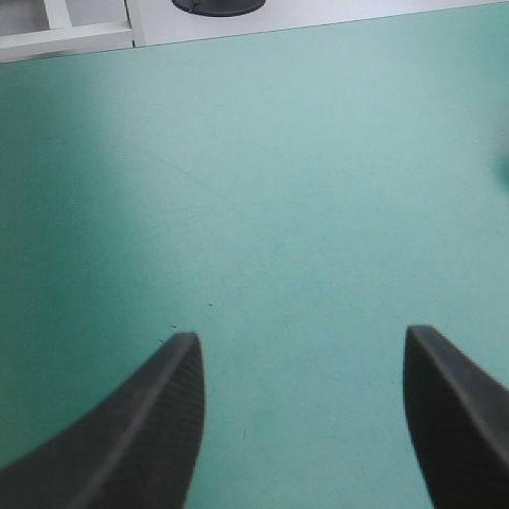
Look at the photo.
Q1. how far left or right do the fingers have to go to be in line with the bare teal-green table cover at (294, 195)
A1. 0.2 cm left

